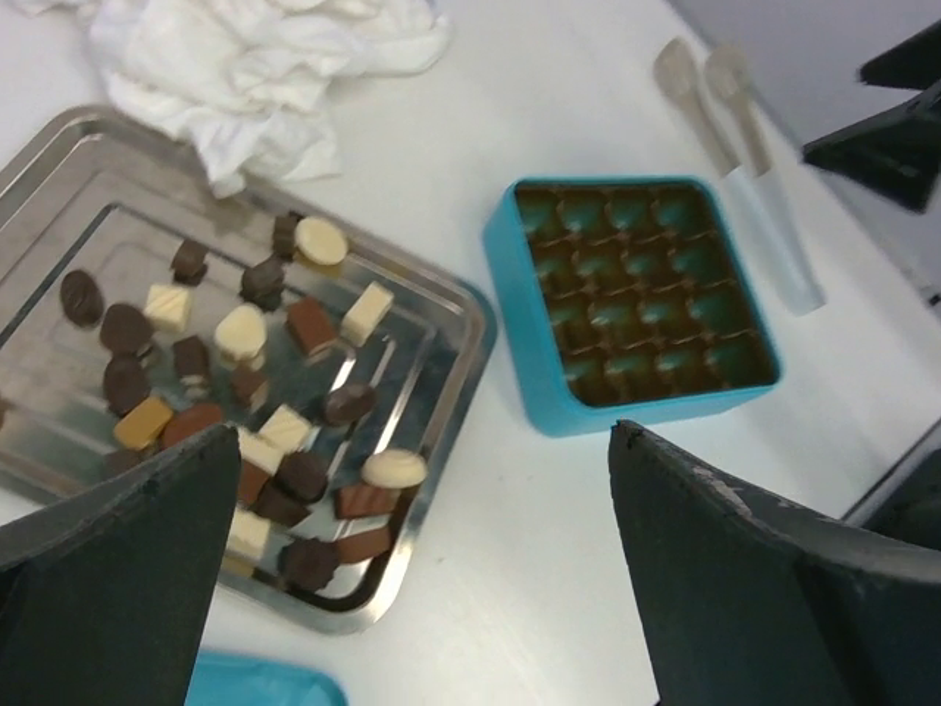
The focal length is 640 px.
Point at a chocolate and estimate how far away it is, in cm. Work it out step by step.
Pixel: (80, 290)
Opposite edges: (68, 273), (93, 325)
Span in the image = √((93 - 68)² + (325 - 273)²) = 58 px
Physical span ≈ 3.5 cm
Distance from the camera = focal length × physical span / span in the image = 640 × 3.5 / 58 = 38.6 cm
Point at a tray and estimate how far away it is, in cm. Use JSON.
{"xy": [97, 199], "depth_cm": 43.5}
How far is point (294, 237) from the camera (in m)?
0.450
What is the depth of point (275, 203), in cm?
46.1
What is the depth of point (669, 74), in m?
0.633
